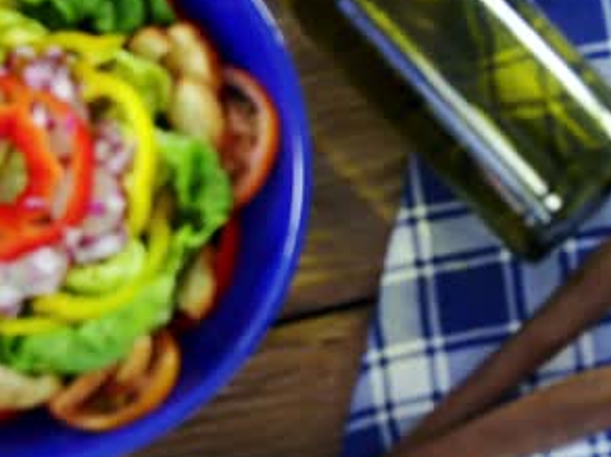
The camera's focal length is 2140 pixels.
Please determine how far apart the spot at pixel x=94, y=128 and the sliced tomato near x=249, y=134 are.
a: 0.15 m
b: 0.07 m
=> b
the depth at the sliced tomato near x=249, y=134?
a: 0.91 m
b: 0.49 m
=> a
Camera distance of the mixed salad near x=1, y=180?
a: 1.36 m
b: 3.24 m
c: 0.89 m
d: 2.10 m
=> c
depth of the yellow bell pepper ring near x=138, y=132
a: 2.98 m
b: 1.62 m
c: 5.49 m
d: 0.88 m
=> d
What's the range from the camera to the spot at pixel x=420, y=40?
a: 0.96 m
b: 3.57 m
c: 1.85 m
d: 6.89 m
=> a
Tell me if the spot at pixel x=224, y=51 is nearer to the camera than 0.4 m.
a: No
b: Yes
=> a
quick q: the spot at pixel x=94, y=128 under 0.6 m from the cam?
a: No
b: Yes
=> a
